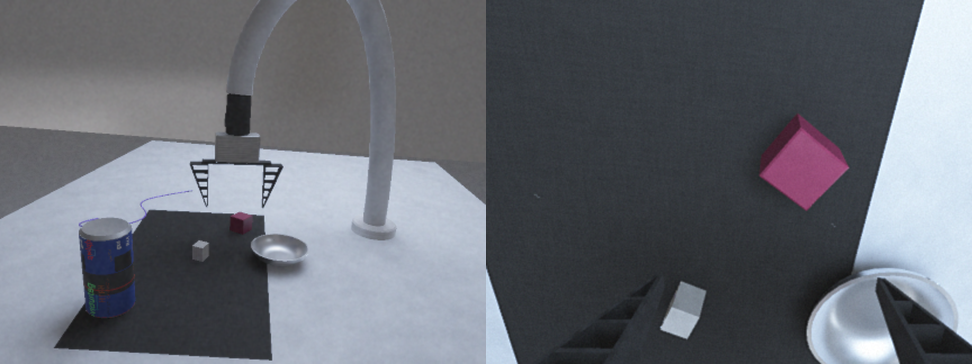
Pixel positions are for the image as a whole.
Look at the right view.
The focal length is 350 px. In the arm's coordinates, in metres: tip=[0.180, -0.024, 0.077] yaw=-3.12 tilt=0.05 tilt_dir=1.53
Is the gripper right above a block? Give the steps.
Block: pixel (684, 310)
Where the gripper would land: (771, 213)
Gap right in the image ≈ -0.057 m
Gap up in the image ≈ -0.061 m
Image right, in the arm's axes = (cos(yaw), sin(yaw)) = (cos(-3.12), sin(-3.12)) = (-1.000, -0.022)
Image up, in the arm's axes = (-sin(yaw), cos(yaw)) = (0.022, -1.000)
Move = gap right × image right + gap up × image up = -0.057 × (-1.000, -0.022) + (-0.061) × (0.022, -1.000) = (0.056, 0.062) m
Target = tip + move = (0.180, -0.024) + (0.056, 0.062) = (0.236, 0.038) m
Length of the move = √(0.056² + 0.062²) = 0.084 m
Lined up (within 0.02 m)? 0.084 ≥ 0.02, so no
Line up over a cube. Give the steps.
Cube: pixel (802, 163)
Where the gripper would land: (771, 213)
Gap right in the image ≈ 0.016 m
Gap up in the image ≈ 0.049 m
Image right, in the arm's axes = (cos(yaw), sin(yaw)) = (cos(-3.12), sin(-3.12)) = (-1.000, -0.022)
Image up, in the arm's axes = (-sin(yaw), cos(yaw)) = (0.022, -1.000)
Move = gap right × image right + gap up × image up = 0.016 × (-1.000, -0.022) + 0.049 × (0.022, -1.000) = (-0.015, -0.049) m
Target = tip + move = (0.180, -0.024) + (-0.015, -0.049) = (0.165, -0.073) m
Length of the move = √((-0.015)² + (-0.049)²) = 0.051 m
Lined up before moving (within 0.02 m)? 0.051 ≥ 0.02, so no
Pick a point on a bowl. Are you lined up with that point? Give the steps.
Bowl: pixel (861, 324)
Where the gripper would land: (771, 213)
Gap right in the image ≈ 0.071 m
Gap up in the image ≈ -0.093 m
Image right, in the arm's axes = (cos(yaw), sin(yaw)) = (cos(-3.12), sin(-3.12)) = (-1.000, -0.022)
Image up, in the arm's axes = (-sin(yaw), cos(yaw)) = (0.022, -1.000)
Move = gap right × image right + gap up × image up = 0.071 × (-1.000, -0.022) + (-0.093) × (0.022, -1.000) = (-0.073, 0.091) m
Target = tip + move = (0.180, -0.024) + (-0.073, 0.091) = (0.107, 0.067) m
Length of the move = √((-0.073)² + 0.091²) = 0.117 m
Lined up (within 0.02 m)? 0.117 ≥ 0.02, so no
